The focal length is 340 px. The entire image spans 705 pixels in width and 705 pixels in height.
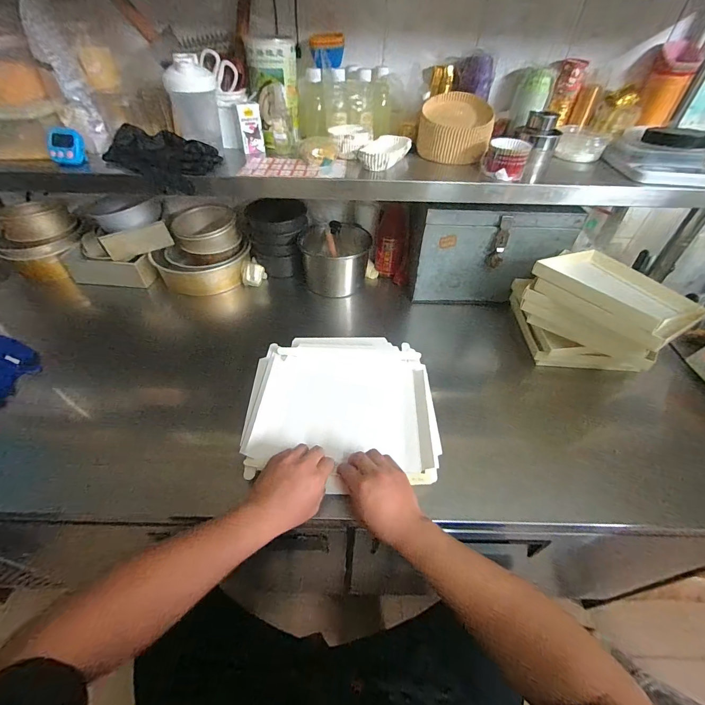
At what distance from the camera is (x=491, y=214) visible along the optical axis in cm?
73.4

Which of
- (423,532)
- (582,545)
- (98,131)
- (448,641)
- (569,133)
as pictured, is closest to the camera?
(423,532)

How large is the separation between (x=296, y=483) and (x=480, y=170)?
0.681m

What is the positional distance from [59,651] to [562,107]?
1.190 meters

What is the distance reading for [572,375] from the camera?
79.8cm

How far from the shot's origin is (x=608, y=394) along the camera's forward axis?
77.7 cm

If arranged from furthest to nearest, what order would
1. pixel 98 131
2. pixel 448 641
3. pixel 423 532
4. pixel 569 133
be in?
pixel 569 133 → pixel 98 131 → pixel 448 641 → pixel 423 532

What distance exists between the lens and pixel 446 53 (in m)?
0.747

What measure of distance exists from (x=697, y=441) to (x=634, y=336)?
37.7 cm

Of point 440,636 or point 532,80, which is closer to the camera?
point 440,636

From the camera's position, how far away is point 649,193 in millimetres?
678

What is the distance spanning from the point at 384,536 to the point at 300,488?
12.5 centimetres

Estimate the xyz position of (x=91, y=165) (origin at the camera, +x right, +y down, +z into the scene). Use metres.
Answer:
(-0.519, -0.372, 0.684)

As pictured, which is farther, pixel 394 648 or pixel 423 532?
pixel 394 648

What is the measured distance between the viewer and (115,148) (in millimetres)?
679

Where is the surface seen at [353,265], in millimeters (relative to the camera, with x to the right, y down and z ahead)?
(2, -225, 887)

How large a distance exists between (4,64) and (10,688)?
0.936 metres

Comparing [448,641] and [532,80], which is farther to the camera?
[532,80]

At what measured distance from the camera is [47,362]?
43.09 inches

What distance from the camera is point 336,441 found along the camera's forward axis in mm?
590

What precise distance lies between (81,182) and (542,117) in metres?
1.079

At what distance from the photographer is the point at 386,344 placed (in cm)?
76.4

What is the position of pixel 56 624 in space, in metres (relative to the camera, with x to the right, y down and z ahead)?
(-0.299, 0.275, 0.347)
